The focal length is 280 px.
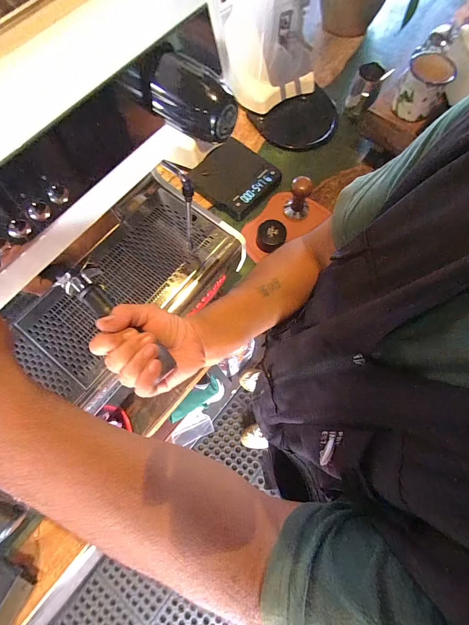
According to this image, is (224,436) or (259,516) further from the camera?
(224,436)

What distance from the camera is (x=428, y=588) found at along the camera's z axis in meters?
0.147

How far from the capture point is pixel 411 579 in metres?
0.154

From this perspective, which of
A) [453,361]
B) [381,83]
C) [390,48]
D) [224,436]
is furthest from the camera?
[224,436]

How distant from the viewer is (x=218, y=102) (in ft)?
0.695

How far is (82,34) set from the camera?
17.6 cm

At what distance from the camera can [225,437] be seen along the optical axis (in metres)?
1.304

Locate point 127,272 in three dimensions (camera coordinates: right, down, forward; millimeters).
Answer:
(-175, -63, 460)

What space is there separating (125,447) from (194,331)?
0.169m

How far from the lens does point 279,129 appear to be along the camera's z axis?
2.428ft

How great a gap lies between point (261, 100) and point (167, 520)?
88.0cm

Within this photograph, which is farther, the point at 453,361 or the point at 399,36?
the point at 399,36

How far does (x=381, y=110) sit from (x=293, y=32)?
270 mm

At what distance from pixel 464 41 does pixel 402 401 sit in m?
0.794

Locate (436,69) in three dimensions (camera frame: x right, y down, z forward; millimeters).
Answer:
(399, -476, 546)

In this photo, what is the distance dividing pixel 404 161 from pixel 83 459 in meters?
0.355

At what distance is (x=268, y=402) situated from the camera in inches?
16.38

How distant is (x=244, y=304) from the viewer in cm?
35.9

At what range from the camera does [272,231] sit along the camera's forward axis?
58.7 centimetres

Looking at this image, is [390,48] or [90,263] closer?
[90,263]

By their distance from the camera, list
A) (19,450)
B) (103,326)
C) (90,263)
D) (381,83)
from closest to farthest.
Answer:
(19,450) → (103,326) → (90,263) → (381,83)

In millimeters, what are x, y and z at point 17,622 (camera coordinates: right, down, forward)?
(-335, 481, 425)

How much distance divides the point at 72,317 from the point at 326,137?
0.712m
